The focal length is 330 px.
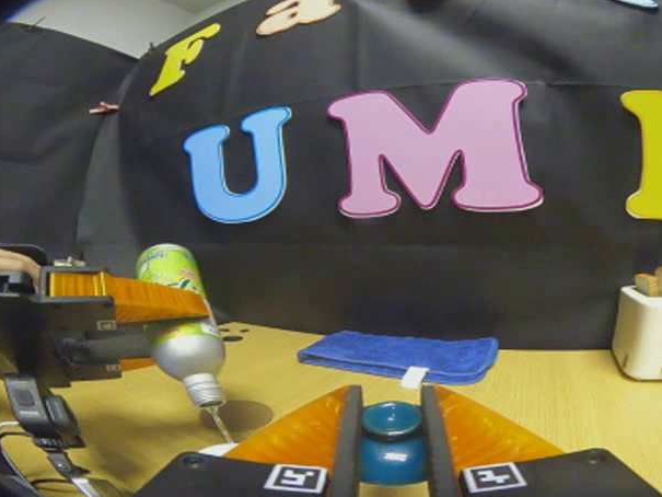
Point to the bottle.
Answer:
(185,328)

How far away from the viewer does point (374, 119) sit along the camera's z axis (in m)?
0.529

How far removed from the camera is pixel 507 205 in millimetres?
454

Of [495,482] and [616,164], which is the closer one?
[495,482]

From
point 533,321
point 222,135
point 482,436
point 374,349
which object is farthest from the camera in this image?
point 222,135

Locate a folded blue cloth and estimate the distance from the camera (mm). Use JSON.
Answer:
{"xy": [398, 356], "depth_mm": 531}

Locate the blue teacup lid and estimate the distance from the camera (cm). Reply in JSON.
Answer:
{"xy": [391, 449], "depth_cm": 9.8}

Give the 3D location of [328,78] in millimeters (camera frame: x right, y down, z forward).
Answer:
(-21, -369, 547)

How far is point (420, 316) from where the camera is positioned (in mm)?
590

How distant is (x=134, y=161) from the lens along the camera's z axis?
0.752 m

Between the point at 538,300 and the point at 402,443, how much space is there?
1.581ft

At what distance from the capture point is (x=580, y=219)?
39.3 centimetres

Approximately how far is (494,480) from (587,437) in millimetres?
307

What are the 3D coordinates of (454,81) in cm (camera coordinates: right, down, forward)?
(18.1, -31.4, 44.0)

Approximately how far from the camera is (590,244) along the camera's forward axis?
15.39 inches

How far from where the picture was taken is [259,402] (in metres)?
0.426

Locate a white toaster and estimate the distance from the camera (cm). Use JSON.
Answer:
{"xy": [661, 331], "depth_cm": 22.9}

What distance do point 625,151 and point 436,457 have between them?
20.89 inches

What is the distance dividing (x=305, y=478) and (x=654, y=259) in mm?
575

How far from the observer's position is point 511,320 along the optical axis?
1.637 feet

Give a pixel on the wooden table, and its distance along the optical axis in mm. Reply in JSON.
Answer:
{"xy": [617, 427], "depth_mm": 191}

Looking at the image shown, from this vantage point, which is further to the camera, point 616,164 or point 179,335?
point 616,164
